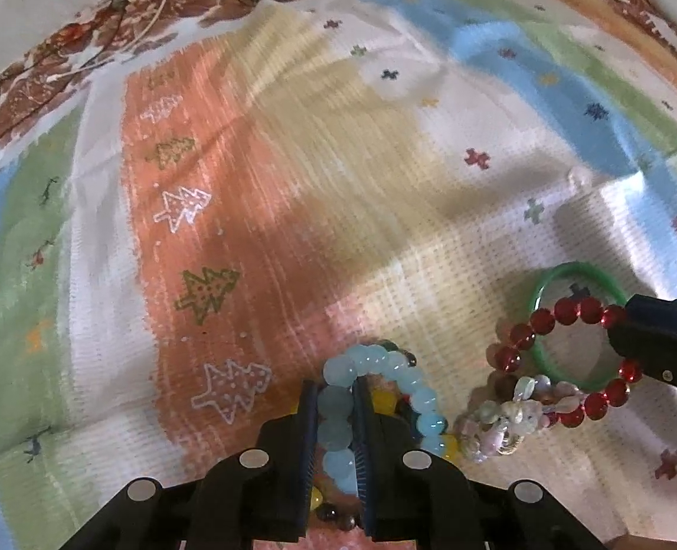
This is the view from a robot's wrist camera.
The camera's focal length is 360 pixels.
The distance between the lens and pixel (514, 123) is 23.1 centimetres.
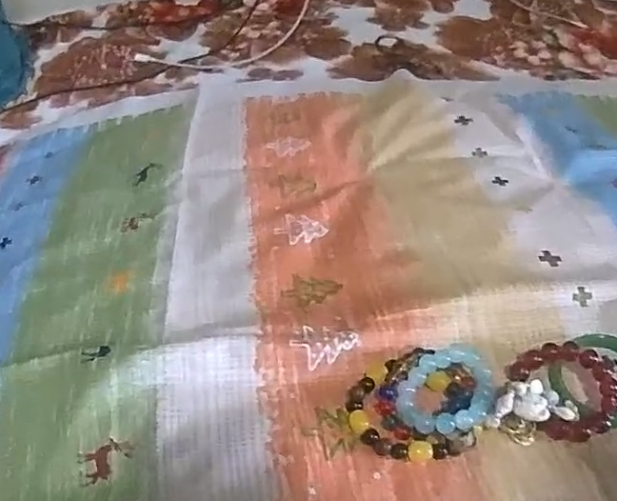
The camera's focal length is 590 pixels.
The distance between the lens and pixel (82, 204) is 53.0 centimetres.
